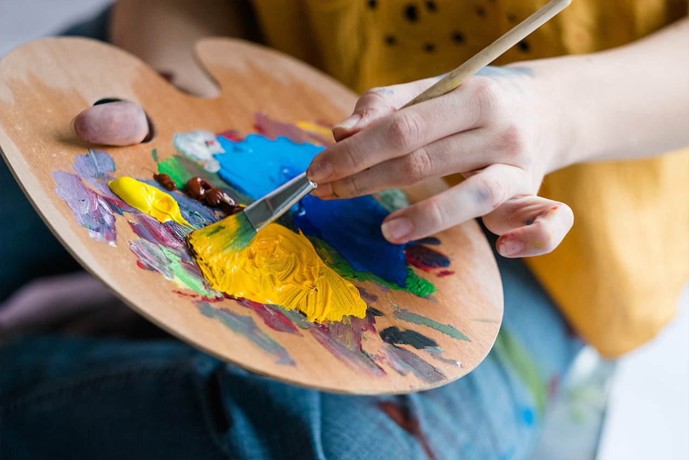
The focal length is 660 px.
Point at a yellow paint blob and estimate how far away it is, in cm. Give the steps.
Location: (274, 271)
Opposite edges: (187, 238), (365, 306)
Size in pixels = √((365 - 187)² + (306 - 238)²) = 191 px
True size ≈ 9.0 cm
Distance = focal length · true size / size in pixels = 660 · 9.0 / 191 = 31.1 cm
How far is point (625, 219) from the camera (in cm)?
44.7
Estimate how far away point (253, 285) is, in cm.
30.2
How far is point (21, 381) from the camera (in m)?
0.416
